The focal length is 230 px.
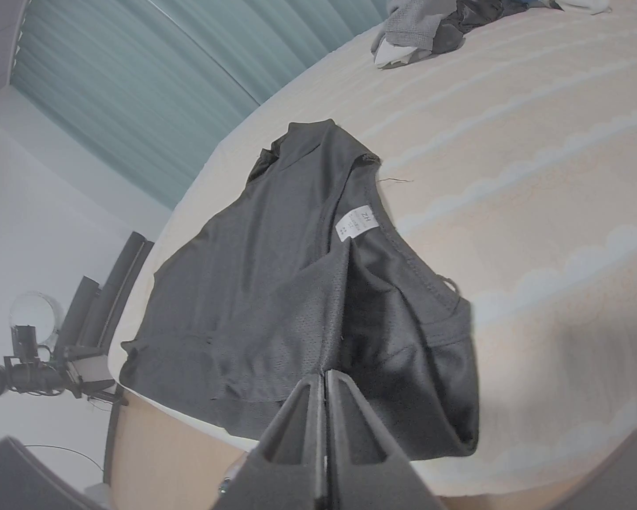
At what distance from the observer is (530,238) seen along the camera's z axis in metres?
0.097

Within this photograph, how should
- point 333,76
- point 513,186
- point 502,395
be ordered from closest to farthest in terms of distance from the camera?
1. point 502,395
2. point 513,186
3. point 333,76

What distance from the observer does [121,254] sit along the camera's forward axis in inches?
69.38

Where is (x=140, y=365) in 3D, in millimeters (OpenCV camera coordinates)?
(-331, 204, 331)

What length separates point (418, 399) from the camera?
87 mm

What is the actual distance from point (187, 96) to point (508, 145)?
2102 millimetres

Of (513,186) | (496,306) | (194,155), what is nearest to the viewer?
(496,306)

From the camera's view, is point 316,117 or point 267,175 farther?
point 316,117

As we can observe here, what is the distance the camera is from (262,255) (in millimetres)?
248

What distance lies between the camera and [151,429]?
1068 millimetres

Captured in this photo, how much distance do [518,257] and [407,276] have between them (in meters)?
0.065

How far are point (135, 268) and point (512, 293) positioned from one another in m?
2.531

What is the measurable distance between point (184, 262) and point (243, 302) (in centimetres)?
30.0

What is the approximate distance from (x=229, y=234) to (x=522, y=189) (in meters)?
0.352

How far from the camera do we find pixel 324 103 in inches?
17.27

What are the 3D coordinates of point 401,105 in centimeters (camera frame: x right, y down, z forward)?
(10.3, -18.6, 24.5)

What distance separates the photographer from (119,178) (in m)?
1.880

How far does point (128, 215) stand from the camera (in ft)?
6.300

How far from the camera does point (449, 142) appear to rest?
16.9cm

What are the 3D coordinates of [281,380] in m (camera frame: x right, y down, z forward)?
(-0.021, 0.070, 0.118)

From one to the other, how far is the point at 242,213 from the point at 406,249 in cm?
27.4

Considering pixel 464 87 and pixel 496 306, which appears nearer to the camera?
pixel 496 306

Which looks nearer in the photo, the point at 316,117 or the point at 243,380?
the point at 243,380
